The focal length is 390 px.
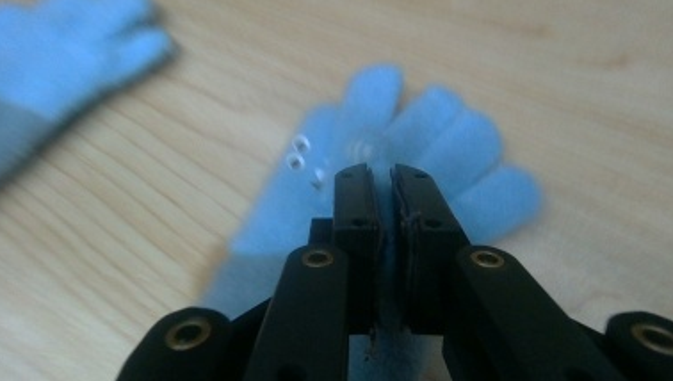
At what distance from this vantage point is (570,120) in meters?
0.140

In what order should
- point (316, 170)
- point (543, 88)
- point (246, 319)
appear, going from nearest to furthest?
point (246, 319), point (316, 170), point (543, 88)

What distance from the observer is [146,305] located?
0.387ft

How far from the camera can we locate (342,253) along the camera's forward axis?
7.5 cm

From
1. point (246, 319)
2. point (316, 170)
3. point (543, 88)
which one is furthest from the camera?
point (543, 88)

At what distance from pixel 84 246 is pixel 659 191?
0.191m

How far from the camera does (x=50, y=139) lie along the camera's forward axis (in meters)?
0.144

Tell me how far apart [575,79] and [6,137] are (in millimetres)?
208

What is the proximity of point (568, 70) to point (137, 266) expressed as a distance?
0.173 meters

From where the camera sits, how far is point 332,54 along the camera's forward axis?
0.514 feet

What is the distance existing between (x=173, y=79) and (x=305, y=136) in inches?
2.50

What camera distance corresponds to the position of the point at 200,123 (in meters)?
0.145

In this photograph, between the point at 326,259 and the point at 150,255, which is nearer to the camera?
the point at 326,259

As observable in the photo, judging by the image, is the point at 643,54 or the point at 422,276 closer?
the point at 422,276

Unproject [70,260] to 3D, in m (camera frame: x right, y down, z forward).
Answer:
(-0.085, 0.023, 0.124)

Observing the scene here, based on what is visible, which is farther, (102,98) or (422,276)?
(102,98)

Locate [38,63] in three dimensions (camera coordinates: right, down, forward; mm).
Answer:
(-110, -47, 142)

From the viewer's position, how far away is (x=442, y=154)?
12.2cm

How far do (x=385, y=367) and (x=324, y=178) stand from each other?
2.17 inches

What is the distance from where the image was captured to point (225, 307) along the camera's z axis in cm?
10.0

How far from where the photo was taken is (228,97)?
0.150 m

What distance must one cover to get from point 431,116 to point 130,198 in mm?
107

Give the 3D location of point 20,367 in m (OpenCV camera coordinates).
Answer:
(-0.091, 0.051, 0.112)
